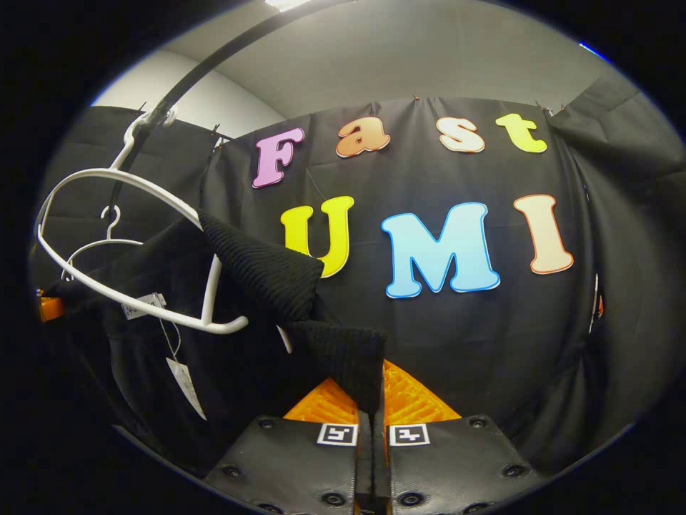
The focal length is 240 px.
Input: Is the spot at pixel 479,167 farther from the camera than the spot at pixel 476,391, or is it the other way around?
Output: The spot at pixel 479,167, by depth.
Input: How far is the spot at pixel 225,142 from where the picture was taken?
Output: Depth: 107.3 cm.
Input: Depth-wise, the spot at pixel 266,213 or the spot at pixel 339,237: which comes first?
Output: The spot at pixel 339,237 is the nearer one.
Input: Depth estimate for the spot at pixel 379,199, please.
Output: It's roughly 72.2 cm from the lens.
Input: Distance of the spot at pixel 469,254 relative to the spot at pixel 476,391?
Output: approx 48.5 cm
